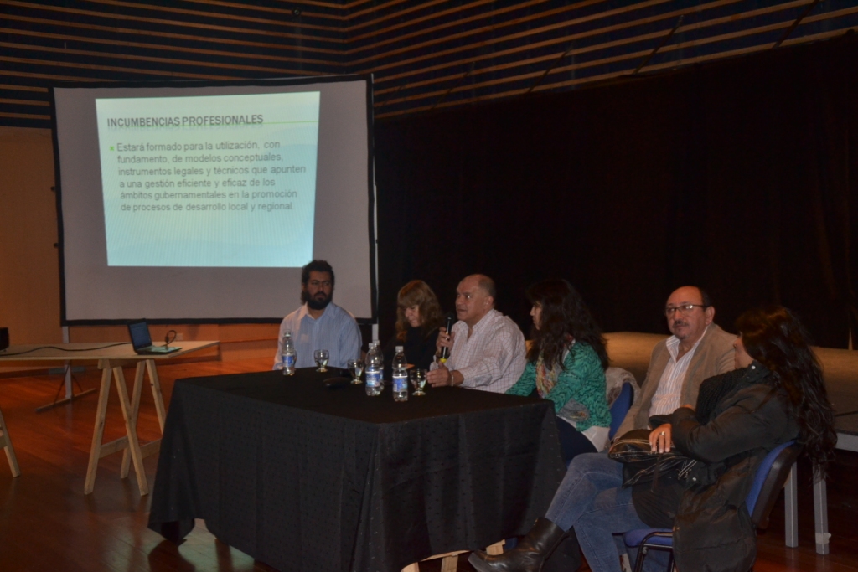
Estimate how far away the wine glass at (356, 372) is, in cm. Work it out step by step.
Endpoints: (355, 359), (358, 384)
Real size ≈ 11.7 cm
Size in the image = √((358 - 355)² + (384 - 359)²) = 25 px
Focal length ≈ 1140 px
Depth = focal length × real size / size in the image = 1140 × 11.7 / 25 = 533.5 cm
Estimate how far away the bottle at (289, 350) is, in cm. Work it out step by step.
Endpoints: (288, 331), (288, 375)
Real size ≈ 22.1 cm
Size in the image = 375 - 331 = 44 px
Depth = focal length × real size / size in the image = 1140 × 22.1 / 44 = 572.6 cm
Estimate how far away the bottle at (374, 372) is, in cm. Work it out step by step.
Endpoints: (373, 341), (375, 396)
Real size ≈ 23.4 cm
Size in the image = √((375 - 373)² + (396 - 341)²) = 55 px
Depth = focal length × real size / size in the image = 1140 × 23.4 / 55 = 485.0 cm
